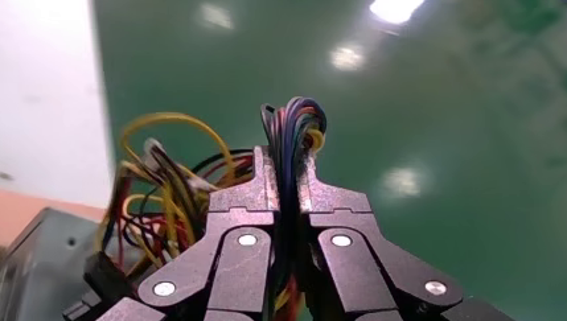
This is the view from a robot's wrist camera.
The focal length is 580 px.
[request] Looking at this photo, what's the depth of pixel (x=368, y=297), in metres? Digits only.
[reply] 0.099
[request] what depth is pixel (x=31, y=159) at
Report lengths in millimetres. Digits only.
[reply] 681
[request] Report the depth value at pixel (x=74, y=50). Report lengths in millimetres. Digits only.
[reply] 830
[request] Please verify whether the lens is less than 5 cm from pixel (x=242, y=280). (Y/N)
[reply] N
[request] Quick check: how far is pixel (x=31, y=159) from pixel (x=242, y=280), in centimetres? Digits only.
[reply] 65.2
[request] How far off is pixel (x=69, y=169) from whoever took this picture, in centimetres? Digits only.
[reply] 70.4
